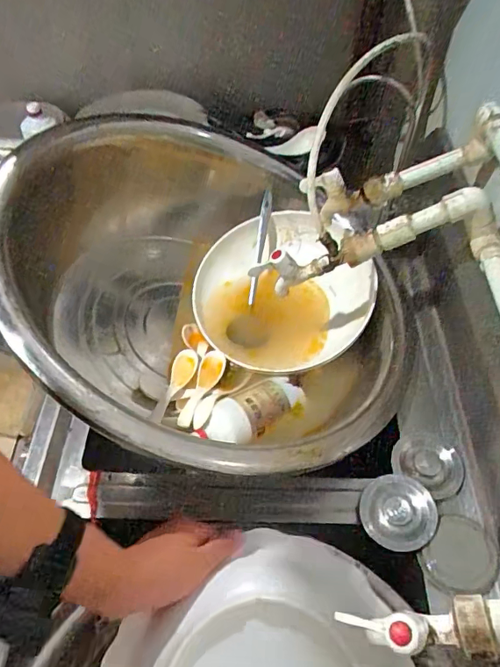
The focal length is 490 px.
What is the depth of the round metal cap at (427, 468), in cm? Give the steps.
Edges: (395, 443), (462, 486)
Real size across the view ~ 9.6 cm
Size in the image = sqrt((462 - 395)**2 + (486 - 443)**2) = 80 px
Depth = focal length * real size / size in the image = 490 * 9.6 / 80 = 58.8 cm
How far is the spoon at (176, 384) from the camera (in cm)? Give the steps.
Edges: (190, 349), (159, 423)
Real size across the view ~ 11.6 cm
Size in the image = sqrt((190 - 159)**2 + (423 - 349)**2) = 80 px
Depth = focal length * real size / size in the image = 490 * 11.6 / 80 = 71.0 cm
